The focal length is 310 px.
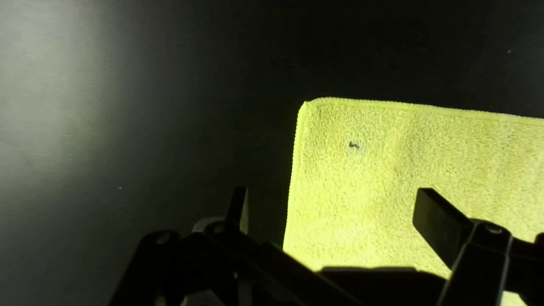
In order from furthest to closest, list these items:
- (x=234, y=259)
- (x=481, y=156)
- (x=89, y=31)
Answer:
1. (x=481, y=156)
2. (x=89, y=31)
3. (x=234, y=259)

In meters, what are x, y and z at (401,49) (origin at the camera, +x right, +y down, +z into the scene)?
(0.090, -0.074, 0.218)

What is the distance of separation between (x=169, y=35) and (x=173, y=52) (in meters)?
0.011

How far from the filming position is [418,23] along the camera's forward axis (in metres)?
0.213

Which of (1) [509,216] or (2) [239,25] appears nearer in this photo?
(2) [239,25]

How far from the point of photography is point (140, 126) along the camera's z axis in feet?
0.739

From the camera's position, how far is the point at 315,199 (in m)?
0.246

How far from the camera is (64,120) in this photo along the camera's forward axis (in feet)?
0.716

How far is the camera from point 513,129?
237mm

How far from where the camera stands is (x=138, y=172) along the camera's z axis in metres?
0.240

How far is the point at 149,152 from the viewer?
23.4cm

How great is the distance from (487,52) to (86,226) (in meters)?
0.334

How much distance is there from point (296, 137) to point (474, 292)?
166 millimetres

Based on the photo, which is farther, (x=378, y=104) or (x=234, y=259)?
(x=378, y=104)

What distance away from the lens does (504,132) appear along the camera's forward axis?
0.237 m

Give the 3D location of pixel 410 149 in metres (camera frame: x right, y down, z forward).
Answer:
(0.104, -0.004, 0.235)

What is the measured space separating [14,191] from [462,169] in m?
0.342

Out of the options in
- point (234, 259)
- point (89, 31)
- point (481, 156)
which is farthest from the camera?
point (481, 156)

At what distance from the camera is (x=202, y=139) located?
0.234 m

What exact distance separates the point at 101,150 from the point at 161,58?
83 millimetres

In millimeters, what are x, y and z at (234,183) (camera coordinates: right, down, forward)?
(-31, 23, 250)

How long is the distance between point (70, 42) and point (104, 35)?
2.2 centimetres

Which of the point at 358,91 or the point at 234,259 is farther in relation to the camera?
the point at 358,91
